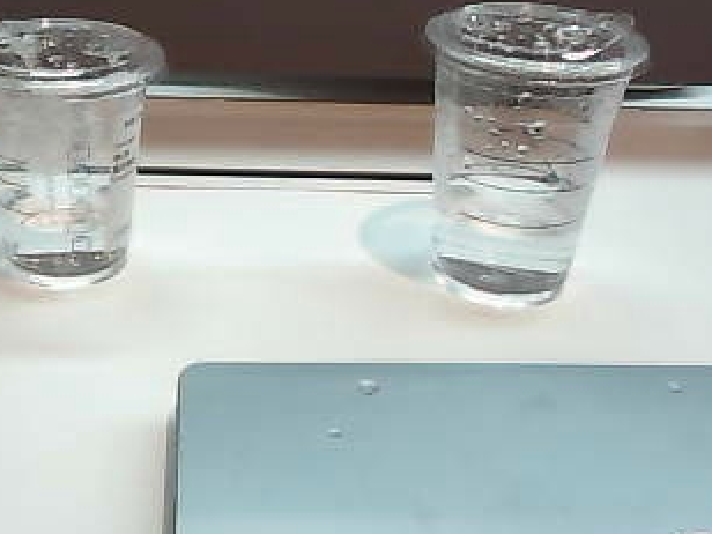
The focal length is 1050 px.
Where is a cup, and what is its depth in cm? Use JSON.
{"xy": [530, 72], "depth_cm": 43.3}
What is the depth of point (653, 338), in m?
0.47
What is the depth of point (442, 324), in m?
0.47
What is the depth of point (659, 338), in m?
0.47
